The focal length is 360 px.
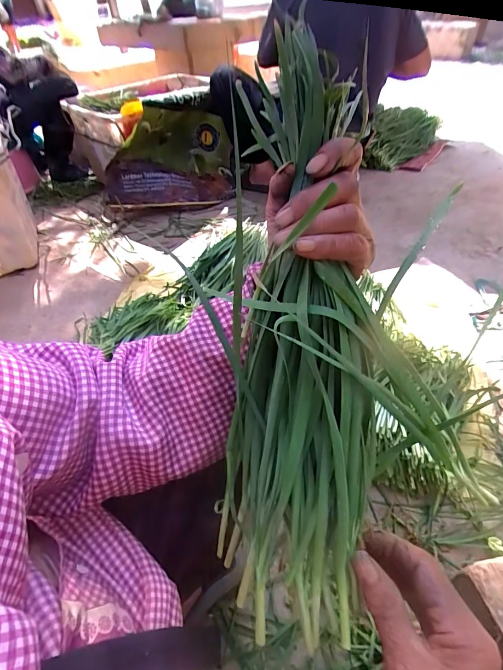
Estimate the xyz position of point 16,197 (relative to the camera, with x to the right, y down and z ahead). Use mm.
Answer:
(-760, -443, 1150)

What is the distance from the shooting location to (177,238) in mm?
1372

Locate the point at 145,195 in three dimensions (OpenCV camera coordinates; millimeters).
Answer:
(-435, -572, 1461)

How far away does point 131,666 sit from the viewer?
0.717 ft

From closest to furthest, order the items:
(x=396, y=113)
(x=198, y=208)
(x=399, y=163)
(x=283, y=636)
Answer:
(x=283, y=636) → (x=198, y=208) → (x=399, y=163) → (x=396, y=113)

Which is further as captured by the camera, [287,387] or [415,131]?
[415,131]

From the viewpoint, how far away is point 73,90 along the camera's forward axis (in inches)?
50.67

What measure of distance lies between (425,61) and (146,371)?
5.498 ft

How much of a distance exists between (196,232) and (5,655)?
53.80 inches

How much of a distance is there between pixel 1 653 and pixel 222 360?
19.9 centimetres

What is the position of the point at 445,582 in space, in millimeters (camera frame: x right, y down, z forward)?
(115, 146, 211)

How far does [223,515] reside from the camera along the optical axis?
0.927 ft

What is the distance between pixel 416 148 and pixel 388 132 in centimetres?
17.6

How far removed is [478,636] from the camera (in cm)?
18.9

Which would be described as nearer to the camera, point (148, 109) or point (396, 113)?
point (148, 109)

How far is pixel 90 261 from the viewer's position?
4.137ft

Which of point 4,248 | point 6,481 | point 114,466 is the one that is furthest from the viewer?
point 4,248

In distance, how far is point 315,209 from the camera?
215 mm

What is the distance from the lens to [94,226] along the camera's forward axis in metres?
1.400

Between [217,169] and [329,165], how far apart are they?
1.582 m

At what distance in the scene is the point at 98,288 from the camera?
3.718 feet

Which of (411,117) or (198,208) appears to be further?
(411,117)

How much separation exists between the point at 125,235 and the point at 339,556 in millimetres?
1363
